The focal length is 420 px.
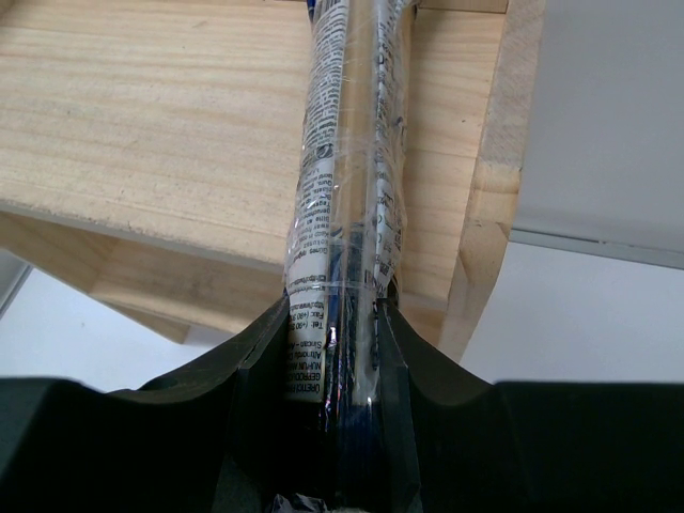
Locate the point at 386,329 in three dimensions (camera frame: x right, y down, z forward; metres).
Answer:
(0.009, 0.021, 0.114)

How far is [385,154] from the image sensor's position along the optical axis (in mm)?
155

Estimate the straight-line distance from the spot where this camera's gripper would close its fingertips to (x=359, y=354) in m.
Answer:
0.032

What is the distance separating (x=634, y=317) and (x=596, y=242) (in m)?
0.123

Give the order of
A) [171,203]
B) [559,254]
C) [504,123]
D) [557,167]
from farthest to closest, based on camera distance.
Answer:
[559,254] → [557,167] → [171,203] → [504,123]

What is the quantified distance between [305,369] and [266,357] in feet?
0.063

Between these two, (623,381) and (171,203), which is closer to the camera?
(171,203)

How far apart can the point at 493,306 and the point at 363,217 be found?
516mm

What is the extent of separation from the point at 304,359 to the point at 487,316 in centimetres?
52.7

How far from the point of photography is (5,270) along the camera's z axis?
0.748 metres

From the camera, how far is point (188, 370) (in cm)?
8.4

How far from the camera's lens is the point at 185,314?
0.423m

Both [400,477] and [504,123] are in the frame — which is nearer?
[400,477]

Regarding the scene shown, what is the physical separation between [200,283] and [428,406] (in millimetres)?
415

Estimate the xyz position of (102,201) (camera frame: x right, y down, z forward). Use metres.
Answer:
(-0.134, -0.028, 0.224)

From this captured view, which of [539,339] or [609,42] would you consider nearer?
[609,42]

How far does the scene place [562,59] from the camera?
39.0 cm

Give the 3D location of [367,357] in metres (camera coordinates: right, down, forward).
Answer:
(0.004, 0.030, 0.120)

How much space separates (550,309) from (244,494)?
1.952 feet

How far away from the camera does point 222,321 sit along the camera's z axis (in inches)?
16.31

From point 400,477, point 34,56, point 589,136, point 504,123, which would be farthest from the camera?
point 589,136

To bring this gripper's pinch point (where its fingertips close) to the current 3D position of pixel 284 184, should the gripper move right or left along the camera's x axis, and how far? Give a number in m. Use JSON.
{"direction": "left", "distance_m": 0.028}

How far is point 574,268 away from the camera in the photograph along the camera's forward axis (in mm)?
618

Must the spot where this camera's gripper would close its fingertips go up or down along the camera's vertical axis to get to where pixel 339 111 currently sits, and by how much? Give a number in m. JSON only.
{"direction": "up", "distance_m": 0.073}

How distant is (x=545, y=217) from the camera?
2.018 feet

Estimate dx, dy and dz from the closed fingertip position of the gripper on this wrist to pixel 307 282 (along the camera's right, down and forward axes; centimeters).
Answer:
(-0.8, -1.0, -1.7)

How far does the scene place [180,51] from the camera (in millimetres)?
272
